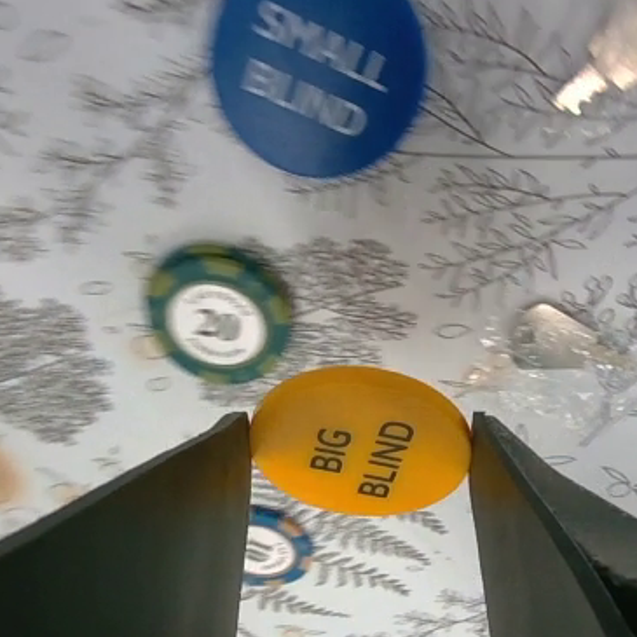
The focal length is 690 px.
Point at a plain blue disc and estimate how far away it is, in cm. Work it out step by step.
Location: (318, 46)
Edge pixels: (212, 61), (424, 61)
Size in pixels = 424 - 212 = 212 px
Real size ≈ 4.7 cm
Depth = focal length · real size / size in pixels = 690 · 4.7 / 212 = 15.3 cm
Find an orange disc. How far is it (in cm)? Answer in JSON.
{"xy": [353, 438], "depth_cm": 14.0}
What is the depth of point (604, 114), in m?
0.153
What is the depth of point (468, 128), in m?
0.157
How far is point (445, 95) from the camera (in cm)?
15.3
